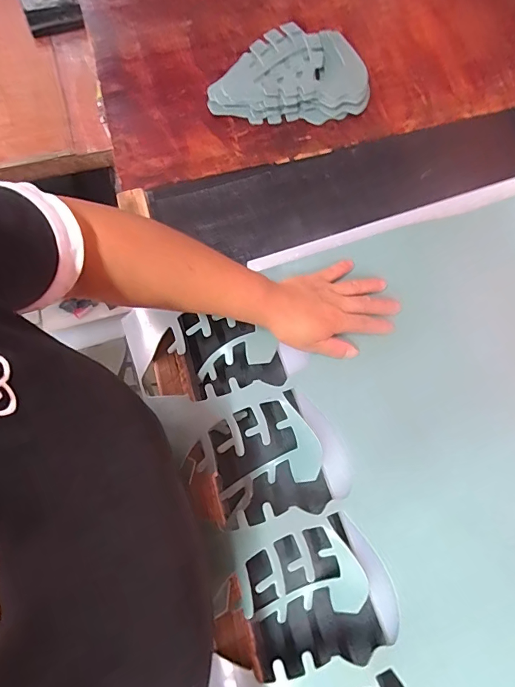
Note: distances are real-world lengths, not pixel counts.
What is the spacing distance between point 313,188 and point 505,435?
36.5 centimetres

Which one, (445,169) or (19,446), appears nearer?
(19,446)

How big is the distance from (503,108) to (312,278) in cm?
40.0

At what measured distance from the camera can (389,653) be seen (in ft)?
1.232

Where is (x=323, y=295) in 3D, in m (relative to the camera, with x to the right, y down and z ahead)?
(0.070, -0.050, 0.447)

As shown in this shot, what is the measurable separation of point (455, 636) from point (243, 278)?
38.0 centimetres

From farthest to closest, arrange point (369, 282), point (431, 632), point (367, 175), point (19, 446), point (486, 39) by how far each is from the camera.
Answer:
1. point (486, 39)
2. point (367, 175)
3. point (369, 282)
4. point (431, 632)
5. point (19, 446)

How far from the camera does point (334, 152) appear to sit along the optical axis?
0.563 m

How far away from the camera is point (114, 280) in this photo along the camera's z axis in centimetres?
34.4

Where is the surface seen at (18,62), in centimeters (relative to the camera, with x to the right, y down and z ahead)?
(-48.6, -57.2, 85.7)

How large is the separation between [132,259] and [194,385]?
6.85 inches

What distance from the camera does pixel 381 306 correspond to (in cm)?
46.3

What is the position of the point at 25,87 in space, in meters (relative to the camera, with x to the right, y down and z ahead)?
(-0.462, -0.510, 0.840)

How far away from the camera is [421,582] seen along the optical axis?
1.306 feet

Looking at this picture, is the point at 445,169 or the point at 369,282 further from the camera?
the point at 445,169

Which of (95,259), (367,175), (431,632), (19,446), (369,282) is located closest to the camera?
(19,446)

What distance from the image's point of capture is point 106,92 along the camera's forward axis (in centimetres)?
58.8

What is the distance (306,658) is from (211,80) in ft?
2.268

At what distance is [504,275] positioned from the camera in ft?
1.538

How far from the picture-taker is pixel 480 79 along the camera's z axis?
23.65 inches

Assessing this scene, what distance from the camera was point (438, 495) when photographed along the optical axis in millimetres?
426

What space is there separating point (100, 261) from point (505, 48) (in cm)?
67.4

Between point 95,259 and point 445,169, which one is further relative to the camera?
point 445,169
